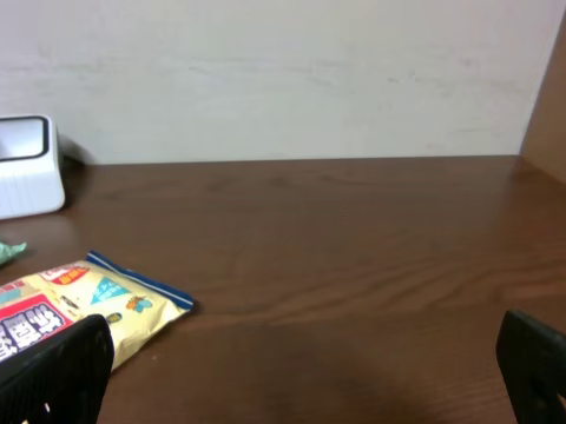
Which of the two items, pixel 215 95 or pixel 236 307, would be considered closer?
pixel 236 307

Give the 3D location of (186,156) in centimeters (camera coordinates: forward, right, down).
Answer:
(60.6, -15.0, -8.8)

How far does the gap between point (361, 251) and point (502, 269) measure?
0.151 m

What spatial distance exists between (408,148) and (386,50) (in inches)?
6.79

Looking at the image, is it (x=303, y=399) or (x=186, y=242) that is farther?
(x=186, y=242)

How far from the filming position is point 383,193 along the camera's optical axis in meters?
0.541

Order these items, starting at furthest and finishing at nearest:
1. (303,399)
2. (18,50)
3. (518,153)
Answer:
1. (518,153)
2. (18,50)
3. (303,399)

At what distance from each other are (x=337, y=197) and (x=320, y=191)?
28 millimetres

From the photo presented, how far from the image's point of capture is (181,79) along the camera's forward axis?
0.545 m

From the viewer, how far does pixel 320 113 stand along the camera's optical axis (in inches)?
23.57

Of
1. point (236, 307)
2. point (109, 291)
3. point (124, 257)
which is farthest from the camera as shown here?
point (124, 257)

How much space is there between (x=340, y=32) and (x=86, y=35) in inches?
13.40

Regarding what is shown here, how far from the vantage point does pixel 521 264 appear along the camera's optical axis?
0.406 meters

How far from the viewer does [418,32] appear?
554 mm

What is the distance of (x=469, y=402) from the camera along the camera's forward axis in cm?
26.5

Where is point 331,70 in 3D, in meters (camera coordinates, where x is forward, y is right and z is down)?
(0.566, 0.074, -0.212)

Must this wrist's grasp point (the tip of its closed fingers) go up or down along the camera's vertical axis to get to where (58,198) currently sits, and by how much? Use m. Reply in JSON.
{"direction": "up", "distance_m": 0.050}

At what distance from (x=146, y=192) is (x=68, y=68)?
7.71 inches

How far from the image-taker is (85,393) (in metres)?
0.084

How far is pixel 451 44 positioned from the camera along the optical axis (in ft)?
1.864

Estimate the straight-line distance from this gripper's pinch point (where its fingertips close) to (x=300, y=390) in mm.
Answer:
200

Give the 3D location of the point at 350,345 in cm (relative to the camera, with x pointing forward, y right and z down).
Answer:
(30.7, 5.5, 10.8)

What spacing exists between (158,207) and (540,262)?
17.76 inches

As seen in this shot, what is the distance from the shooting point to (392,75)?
0.582 m

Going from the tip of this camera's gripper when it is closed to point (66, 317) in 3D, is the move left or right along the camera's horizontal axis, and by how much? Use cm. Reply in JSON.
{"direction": "left", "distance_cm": 16.4}

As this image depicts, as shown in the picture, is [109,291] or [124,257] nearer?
[109,291]

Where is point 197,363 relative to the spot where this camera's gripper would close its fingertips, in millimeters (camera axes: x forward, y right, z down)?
(195, -68, 79)
